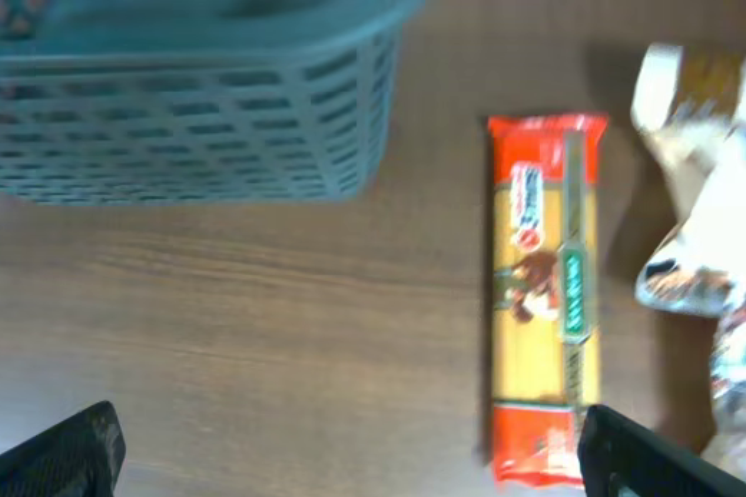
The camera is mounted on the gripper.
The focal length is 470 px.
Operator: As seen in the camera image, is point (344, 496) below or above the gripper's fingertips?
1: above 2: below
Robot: 2
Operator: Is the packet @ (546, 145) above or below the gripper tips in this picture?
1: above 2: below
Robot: 1
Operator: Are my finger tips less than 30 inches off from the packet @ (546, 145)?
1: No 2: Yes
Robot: 2
